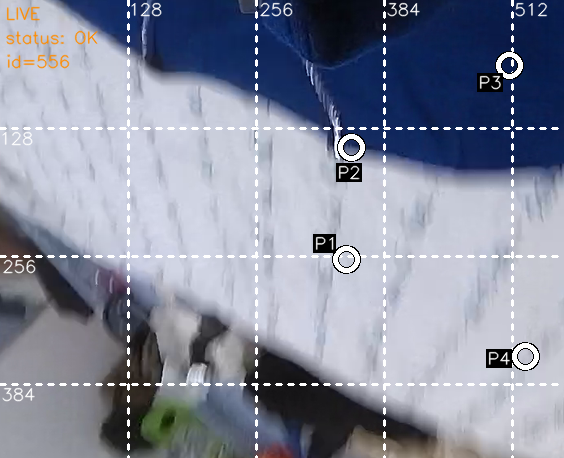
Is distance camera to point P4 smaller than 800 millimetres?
Yes
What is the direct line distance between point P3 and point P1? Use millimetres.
277 millimetres
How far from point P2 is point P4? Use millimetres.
238 millimetres
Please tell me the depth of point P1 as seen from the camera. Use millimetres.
521 millimetres
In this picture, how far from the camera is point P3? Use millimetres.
270 millimetres
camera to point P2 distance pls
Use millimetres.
396 millimetres
